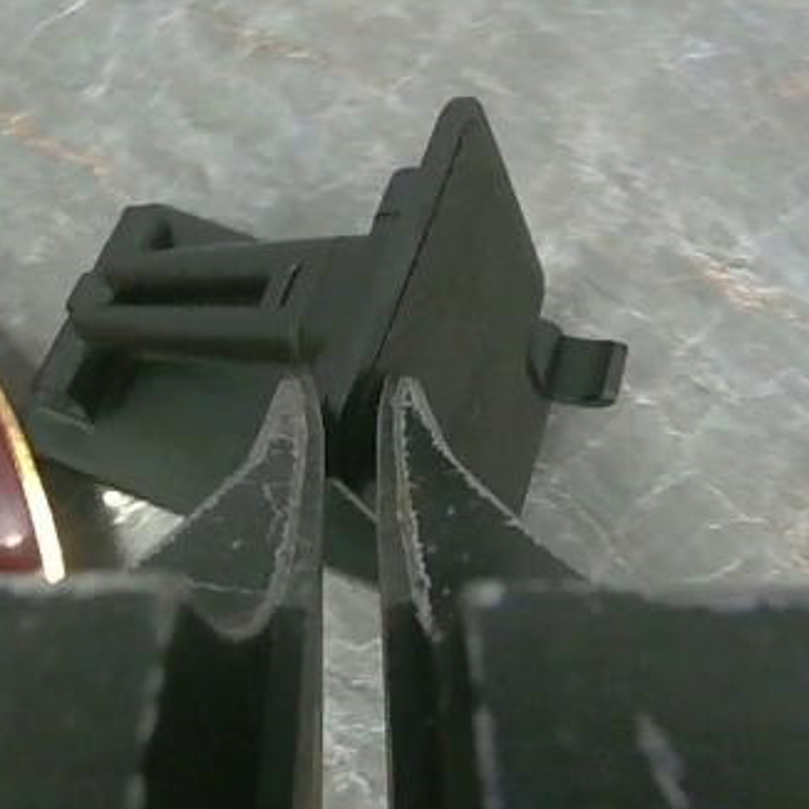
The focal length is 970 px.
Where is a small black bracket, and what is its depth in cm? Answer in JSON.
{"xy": [192, 311], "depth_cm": 18.2}
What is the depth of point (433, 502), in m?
0.099
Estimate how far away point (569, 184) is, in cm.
26.5
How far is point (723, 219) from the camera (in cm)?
26.1
